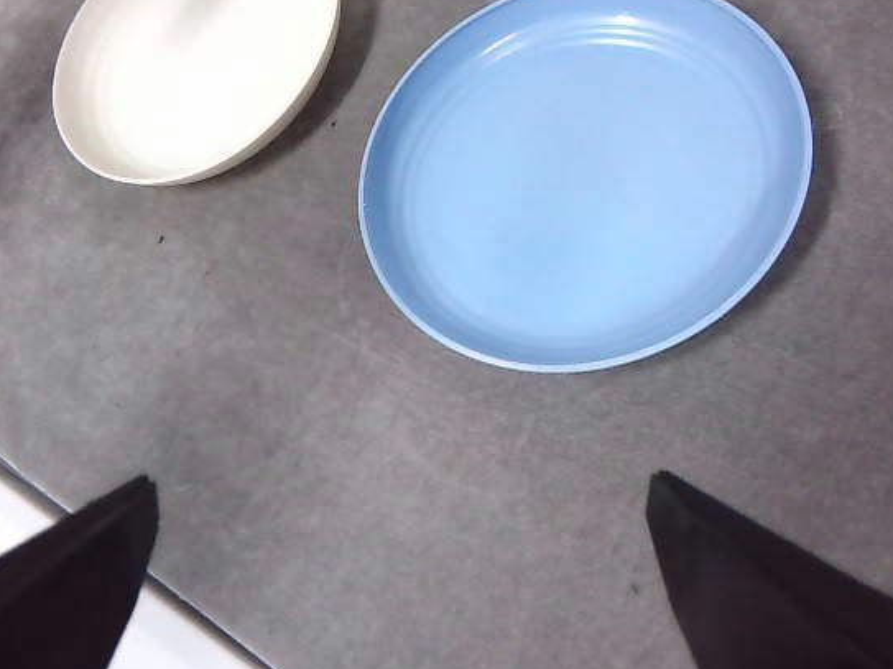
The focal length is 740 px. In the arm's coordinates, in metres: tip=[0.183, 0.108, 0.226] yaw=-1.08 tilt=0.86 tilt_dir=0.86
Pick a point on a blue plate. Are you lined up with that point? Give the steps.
Blue plate: at (584, 173)
Going straight down, the gripper lands at: (597, 589)
Gap right in the picture ≈ 0.014 m
Gap up in the picture ≈ 0.184 m
Picture right, in the arm's axes = (cos(yaw), sin(yaw)) = (cos(-1.08), sin(-1.08)) = (0.471, -0.882)
Picture up, in the arm's axes = (-sin(yaw), cos(yaw)) = (0.882, 0.471)
Move = gap right · picture right + gap up · picture up = 0.014 · (0.471, -0.882) + 0.184 · (0.882, 0.471) = (0.169, 0.074) m
New position = tip + move = (0.183, 0.108) + (0.169, 0.074) = (0.352, 0.182) m
Length of the move = √(0.169² + 0.074²) = 0.184 m
Lined up (within 0.02 m)? 0.184 ≥ 0.02, so no
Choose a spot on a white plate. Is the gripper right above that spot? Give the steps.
White plate: at (198, 46)
Going straight down, the gripper lands at: (597, 589)
Gap right in the picture ≈ -0.212 m
Gap up in the picture ≈ 0.323 m
Picture right, in the arm's axes = (cos(yaw), sin(yaw)) = (cos(-1.08), sin(-1.08)) = (0.471, -0.882)
Picture up, in the arm's axes = (-sin(yaw), cos(yaw)) = (0.882, 0.471)
Move = gap right · picture right + gap up · picture up = -0.212 · (0.471, -0.882) + 0.323 · (0.882, 0.471) = (0.185, 0.339) m
New position = tip + move = (0.183, 0.108) + (0.185, 0.339) = (0.368, 0.447) m
Length of the move = √(0.185² + 0.339²) = 0.386 m
Lined up (within 0.02 m)? 0.386 ≥ 0.02, so no
